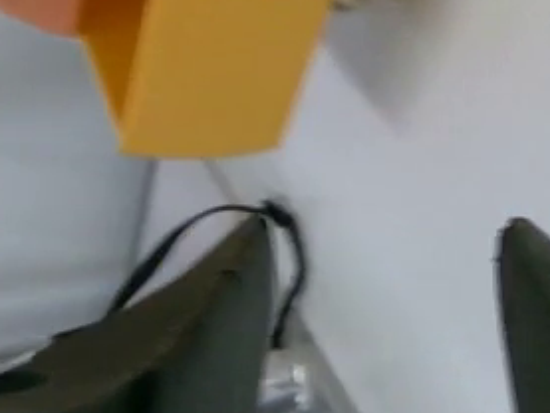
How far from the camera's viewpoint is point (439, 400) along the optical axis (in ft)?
1.474

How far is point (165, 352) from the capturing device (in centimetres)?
8.8

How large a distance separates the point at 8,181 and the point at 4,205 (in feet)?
0.104

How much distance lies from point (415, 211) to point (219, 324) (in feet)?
1.190

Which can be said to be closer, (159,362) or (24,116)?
(159,362)

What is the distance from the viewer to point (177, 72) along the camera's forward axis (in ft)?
1.102

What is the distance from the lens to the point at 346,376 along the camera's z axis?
1.770 feet

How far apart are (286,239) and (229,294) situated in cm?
48.9

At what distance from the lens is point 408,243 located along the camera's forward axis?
18.24 inches

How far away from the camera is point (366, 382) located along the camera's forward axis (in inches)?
20.41

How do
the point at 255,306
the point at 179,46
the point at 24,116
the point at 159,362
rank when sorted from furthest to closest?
the point at 24,116, the point at 179,46, the point at 255,306, the point at 159,362

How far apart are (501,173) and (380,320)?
15.0cm

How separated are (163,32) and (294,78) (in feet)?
0.220

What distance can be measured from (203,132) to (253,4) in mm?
68

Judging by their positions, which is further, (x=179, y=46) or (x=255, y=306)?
(x=179, y=46)

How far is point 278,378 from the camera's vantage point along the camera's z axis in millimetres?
573

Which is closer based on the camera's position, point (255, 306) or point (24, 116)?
point (255, 306)

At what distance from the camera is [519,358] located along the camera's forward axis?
12.2cm

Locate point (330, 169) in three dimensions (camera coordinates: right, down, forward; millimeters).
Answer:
(39, -25, 538)

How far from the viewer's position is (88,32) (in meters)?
0.418

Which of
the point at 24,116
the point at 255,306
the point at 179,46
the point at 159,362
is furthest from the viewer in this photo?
the point at 24,116

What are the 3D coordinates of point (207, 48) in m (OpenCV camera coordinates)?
(-0.028, -0.066, 0.331)

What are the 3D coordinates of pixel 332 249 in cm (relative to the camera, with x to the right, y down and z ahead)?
(4.0, 2.9, 54.3)
